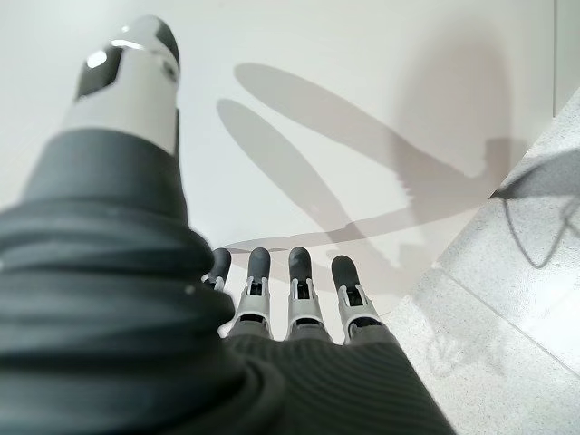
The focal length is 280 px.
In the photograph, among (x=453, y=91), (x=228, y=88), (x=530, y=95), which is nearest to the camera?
(x=228, y=88)

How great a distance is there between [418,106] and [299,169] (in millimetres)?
113

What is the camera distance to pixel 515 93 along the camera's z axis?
1.010 ft

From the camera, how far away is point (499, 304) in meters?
0.543

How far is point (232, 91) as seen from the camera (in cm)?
13.1

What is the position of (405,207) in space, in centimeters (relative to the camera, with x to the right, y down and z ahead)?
(15.0, 0.9, 31.9)

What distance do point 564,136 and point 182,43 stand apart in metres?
0.663

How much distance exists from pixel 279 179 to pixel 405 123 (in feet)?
0.388

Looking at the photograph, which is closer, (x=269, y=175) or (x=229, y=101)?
(x=229, y=101)

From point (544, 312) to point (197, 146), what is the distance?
66.4 centimetres

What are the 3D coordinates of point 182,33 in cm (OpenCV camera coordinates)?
(-3.3, -6.2, 10.8)

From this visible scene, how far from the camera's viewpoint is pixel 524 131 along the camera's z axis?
396 millimetres

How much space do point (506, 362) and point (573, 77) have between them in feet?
1.592

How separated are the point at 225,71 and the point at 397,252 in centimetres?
34.7

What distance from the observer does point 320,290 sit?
311mm

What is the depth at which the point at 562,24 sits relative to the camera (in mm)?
279

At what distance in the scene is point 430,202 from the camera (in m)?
0.352

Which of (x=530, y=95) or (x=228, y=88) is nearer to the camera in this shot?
(x=228, y=88)

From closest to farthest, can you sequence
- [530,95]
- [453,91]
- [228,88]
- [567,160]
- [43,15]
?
[43,15] → [228,88] → [453,91] → [530,95] → [567,160]

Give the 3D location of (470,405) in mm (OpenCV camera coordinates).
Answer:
(387, 397, 563)

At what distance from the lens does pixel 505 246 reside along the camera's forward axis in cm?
54.1

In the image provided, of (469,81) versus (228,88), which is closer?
(228,88)

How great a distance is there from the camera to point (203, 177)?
5.79 inches
